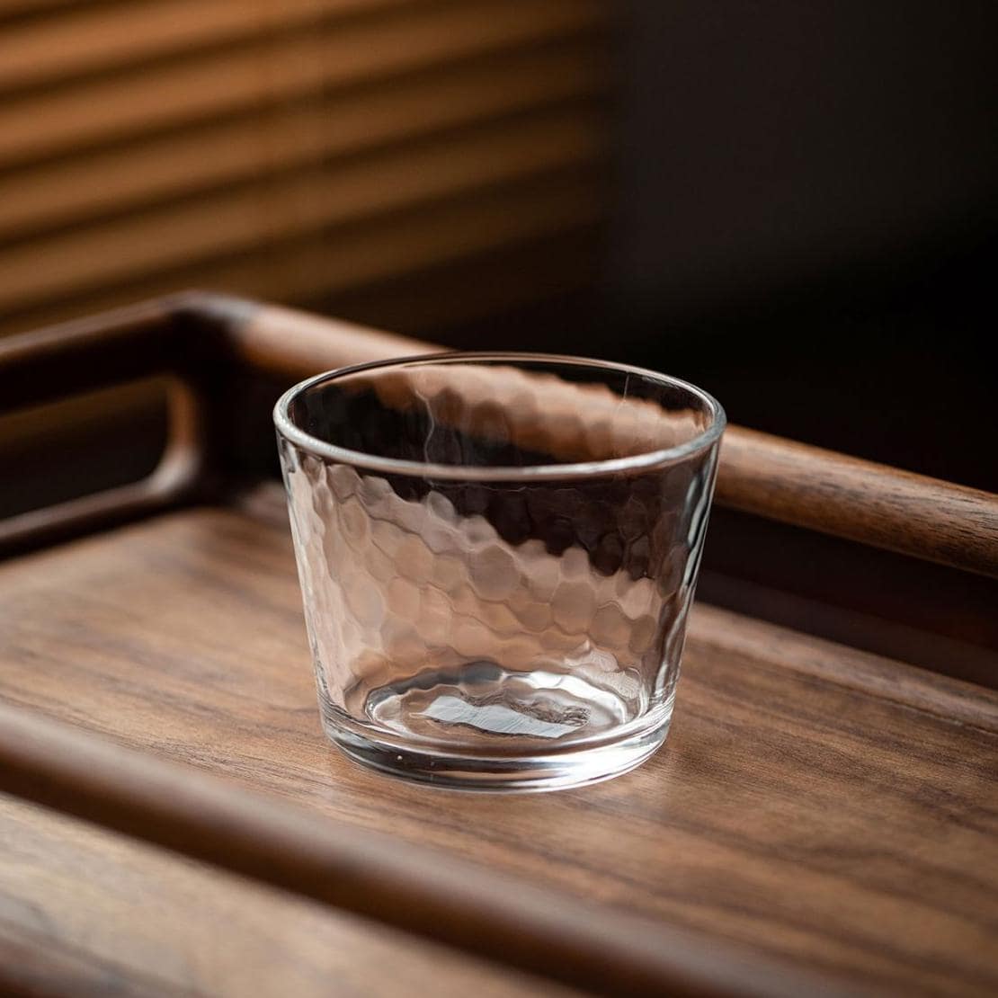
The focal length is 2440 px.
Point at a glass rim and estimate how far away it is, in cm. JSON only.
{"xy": [497, 470], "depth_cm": 43.1}
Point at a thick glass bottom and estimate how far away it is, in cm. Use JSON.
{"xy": [497, 728], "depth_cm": 46.5}
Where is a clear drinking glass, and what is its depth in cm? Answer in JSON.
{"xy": [498, 561], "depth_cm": 45.4}
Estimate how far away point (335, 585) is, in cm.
46.4
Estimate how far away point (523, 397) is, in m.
0.519
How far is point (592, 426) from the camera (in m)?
0.512
